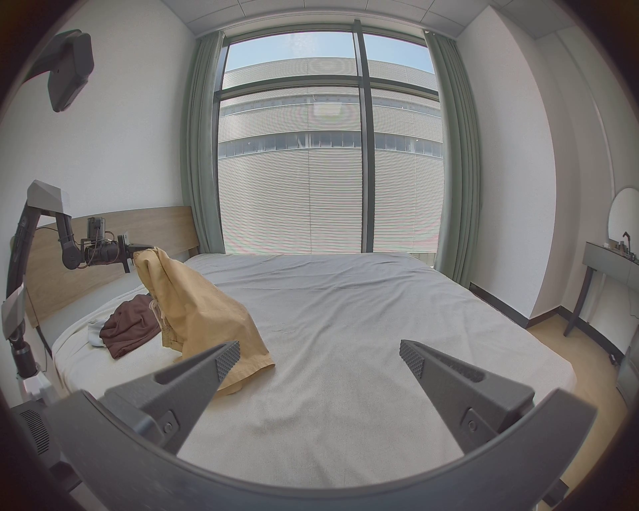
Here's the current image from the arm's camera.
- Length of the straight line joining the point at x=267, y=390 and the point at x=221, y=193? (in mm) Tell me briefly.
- The distance separating the point at x=267, y=390 and the point at x=221, y=193 is roughly 1694 mm.
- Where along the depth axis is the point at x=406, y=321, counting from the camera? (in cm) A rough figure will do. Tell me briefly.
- The point at x=406, y=321 has a depth from the camera of 55 cm.
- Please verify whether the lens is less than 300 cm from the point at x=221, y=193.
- yes
